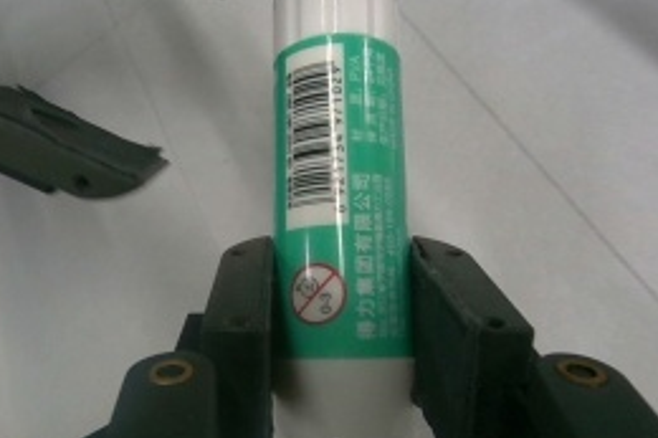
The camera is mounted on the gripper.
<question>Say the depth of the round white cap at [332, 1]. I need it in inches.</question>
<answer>Maybe 3.3 in.</answer>
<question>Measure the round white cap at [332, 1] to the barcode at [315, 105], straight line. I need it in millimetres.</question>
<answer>Straight line: 17 mm.</answer>
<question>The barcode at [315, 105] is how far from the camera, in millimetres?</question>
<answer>Its depth is about 83 mm.</answer>
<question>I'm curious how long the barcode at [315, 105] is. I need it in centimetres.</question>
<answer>It measures roughly 2.6 cm.</answer>
